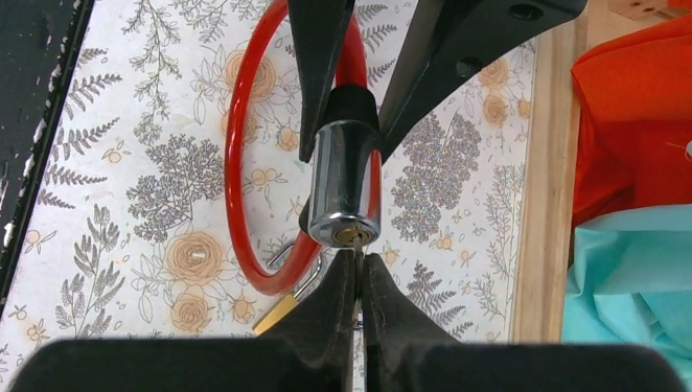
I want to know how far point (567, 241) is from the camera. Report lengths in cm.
41.0

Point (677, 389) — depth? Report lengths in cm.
3.2

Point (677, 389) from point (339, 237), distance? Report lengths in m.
0.124

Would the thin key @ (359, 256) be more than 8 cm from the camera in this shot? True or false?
true

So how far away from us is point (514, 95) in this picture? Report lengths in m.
0.455

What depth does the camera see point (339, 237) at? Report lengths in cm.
15.3

